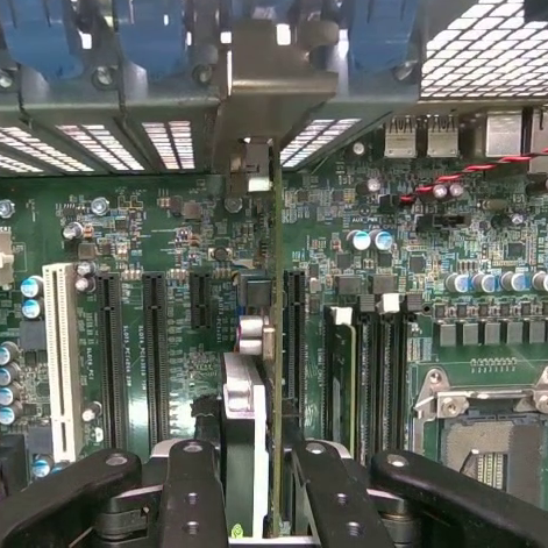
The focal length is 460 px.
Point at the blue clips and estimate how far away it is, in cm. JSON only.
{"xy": [31, 35], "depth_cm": 7.9}
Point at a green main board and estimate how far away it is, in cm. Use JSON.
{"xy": [136, 223], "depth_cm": 20.3}
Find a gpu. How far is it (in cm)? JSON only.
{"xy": [275, 340], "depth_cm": 13.2}
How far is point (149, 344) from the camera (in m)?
0.207
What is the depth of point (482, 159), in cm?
18.2
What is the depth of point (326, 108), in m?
0.100
